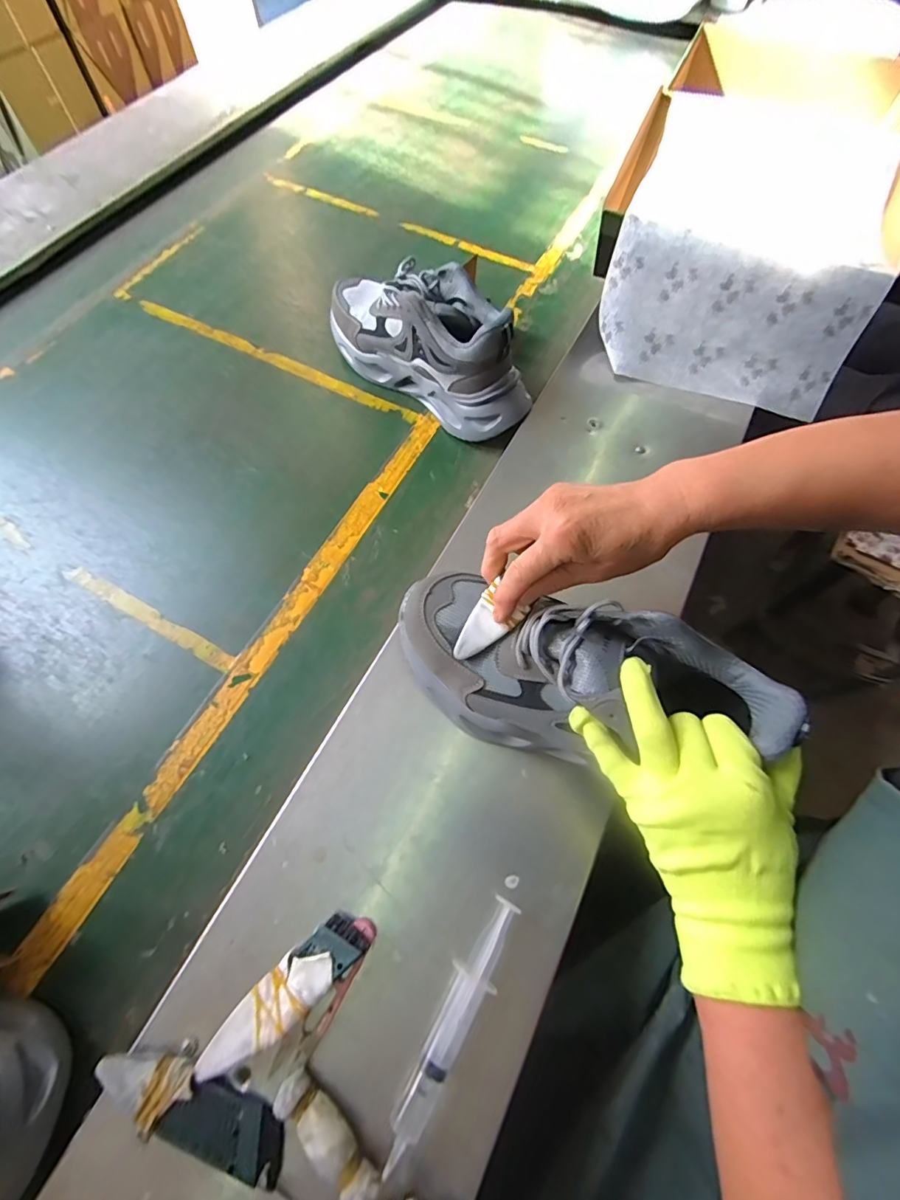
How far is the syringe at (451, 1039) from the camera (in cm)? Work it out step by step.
Opposite edges: (505, 898), (389, 1180)
Real size across the view ≈ 20.9 cm
Apparent size = √((505 − 389)² + (1180 − 898)²) = 305 px
Focal length ≈ 480 px
Depth = focal length × real size ÷ apparent size = 480 × 20.9 ÷ 305 = 32.9 cm
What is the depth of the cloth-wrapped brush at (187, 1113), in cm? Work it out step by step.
Opposite edges: (98, 1062), (283, 1150)
Real size across the view ≈ 13.1 cm
Apparent size = √((283 − 98)² + (1150 − 1062)²) = 205 px
Depth = focal length × real size ÷ apparent size = 480 × 13.1 ÷ 205 = 30.7 cm
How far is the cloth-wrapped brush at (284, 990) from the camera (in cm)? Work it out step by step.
Opposite edges: (364, 918), (198, 1084)
Real size across the view ≈ 16.3 cm
Apparent size = √((364 − 198)² + (1084 − 918)²) = 235 px
Depth = focal length × real size ÷ apparent size = 480 × 16.3 ÷ 235 = 33.3 cm
